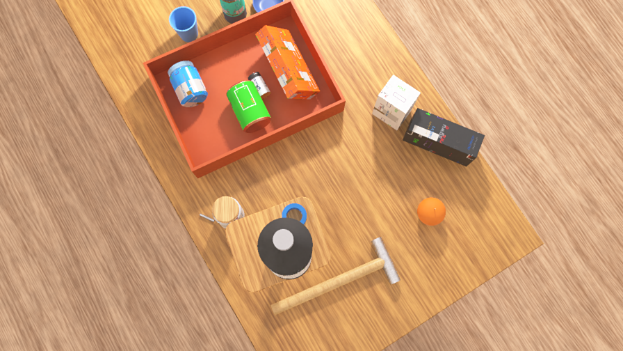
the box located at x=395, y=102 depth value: 132 cm
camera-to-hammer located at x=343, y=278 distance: 134 cm
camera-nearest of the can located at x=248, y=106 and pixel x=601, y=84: The can located at x=248, y=106
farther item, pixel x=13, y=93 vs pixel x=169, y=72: Pixel x=13, y=93
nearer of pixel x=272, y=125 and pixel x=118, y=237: Pixel x=272, y=125
